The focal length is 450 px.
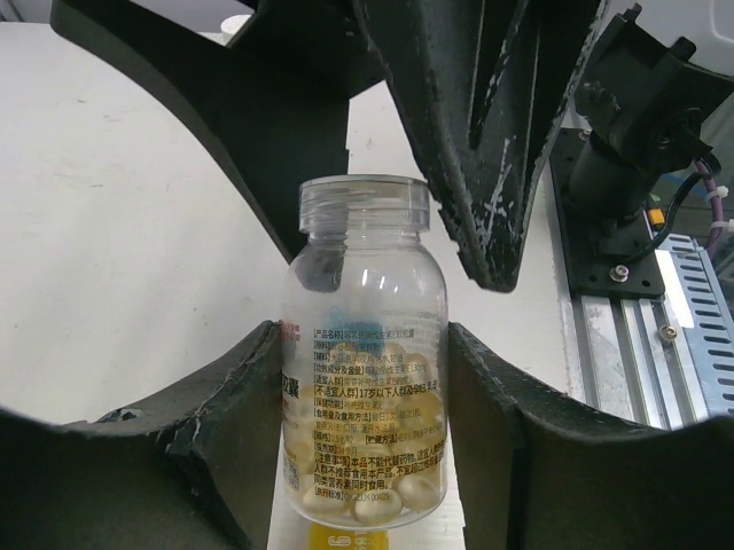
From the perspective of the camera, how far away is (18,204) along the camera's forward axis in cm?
40.6

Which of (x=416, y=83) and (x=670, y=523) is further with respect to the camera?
(x=416, y=83)

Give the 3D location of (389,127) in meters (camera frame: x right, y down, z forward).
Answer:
(0.022, -0.156, 0.461)

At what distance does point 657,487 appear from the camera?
4.2 centimetres

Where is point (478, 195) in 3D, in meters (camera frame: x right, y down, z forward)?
(0.024, -0.018, 0.096)

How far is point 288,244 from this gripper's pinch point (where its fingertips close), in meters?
0.042

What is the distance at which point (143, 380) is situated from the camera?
30.6 centimetres

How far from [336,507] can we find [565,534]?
0.228ft

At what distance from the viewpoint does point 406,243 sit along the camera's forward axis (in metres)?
0.123

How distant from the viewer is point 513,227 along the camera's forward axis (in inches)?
4.13

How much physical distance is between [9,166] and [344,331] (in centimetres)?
48.8

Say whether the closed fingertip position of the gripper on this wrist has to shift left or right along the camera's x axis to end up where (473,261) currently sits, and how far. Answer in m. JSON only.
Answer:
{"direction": "right", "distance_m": 0.023}

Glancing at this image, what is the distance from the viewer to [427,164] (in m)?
0.094

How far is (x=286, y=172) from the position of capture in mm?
158

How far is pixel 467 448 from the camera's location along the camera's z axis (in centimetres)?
11.0

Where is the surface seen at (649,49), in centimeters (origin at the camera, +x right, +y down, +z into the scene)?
(17.4, -14.1, 27.4)

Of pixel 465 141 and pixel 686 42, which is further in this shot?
pixel 686 42

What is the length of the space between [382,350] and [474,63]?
0.227ft

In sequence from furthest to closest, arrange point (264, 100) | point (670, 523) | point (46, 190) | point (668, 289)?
point (46, 190) > point (668, 289) > point (264, 100) > point (670, 523)

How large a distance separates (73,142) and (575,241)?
19.35 inches

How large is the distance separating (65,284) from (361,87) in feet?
1.017

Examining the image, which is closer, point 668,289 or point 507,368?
point 507,368

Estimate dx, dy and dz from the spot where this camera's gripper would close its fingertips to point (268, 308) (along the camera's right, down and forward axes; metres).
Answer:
(-0.074, 0.004, 0.189)

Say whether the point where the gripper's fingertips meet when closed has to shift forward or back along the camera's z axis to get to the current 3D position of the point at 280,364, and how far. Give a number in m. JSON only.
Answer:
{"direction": "back", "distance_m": 0.022}

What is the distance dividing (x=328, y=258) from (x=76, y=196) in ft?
1.296

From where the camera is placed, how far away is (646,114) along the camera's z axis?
0.277m

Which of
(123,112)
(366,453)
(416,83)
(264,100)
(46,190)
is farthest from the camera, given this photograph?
(123,112)
